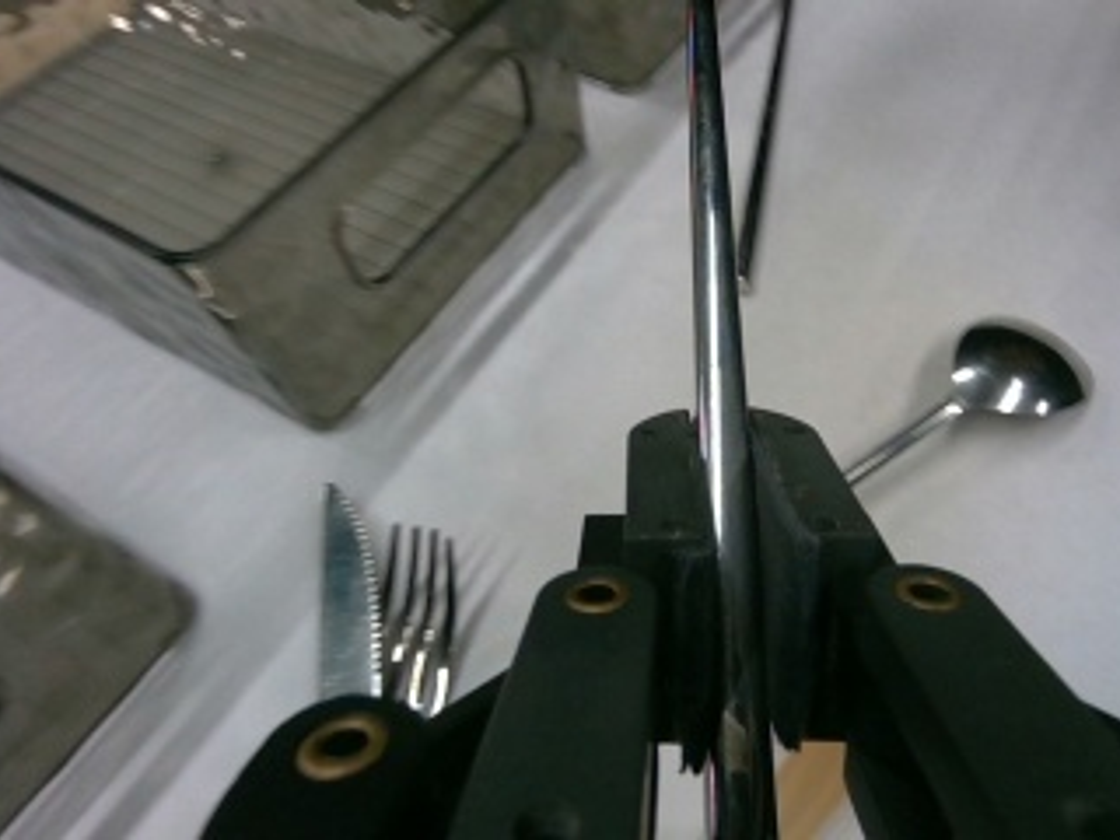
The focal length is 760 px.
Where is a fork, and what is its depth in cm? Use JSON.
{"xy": [421, 603], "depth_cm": 20.1}
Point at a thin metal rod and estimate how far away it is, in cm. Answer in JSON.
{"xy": [743, 743], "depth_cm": 7.6}
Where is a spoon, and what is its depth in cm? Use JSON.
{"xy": [1023, 376], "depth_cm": 21.6}
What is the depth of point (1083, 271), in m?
0.25
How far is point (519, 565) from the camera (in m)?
0.20
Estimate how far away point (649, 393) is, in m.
0.23
